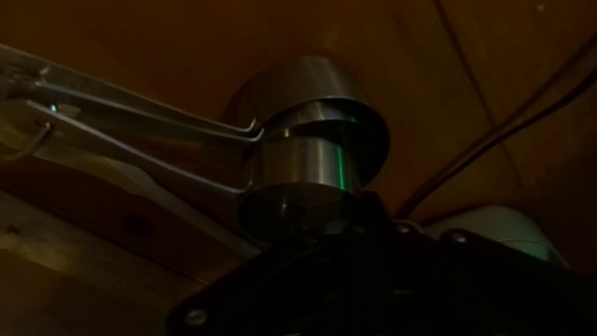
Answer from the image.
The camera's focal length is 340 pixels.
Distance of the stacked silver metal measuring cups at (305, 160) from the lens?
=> 15.5 centimeters
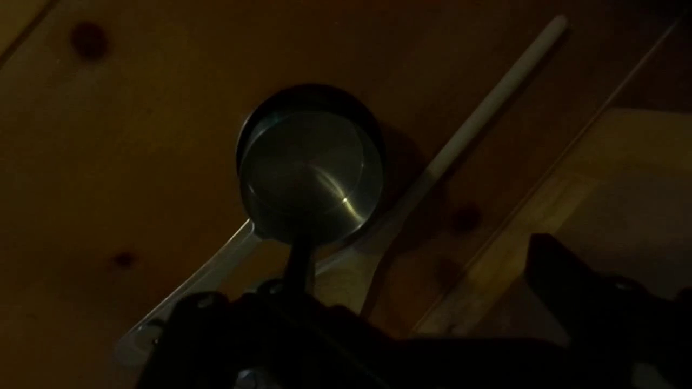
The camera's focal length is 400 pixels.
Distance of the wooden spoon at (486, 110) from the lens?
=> 27.9 centimeters
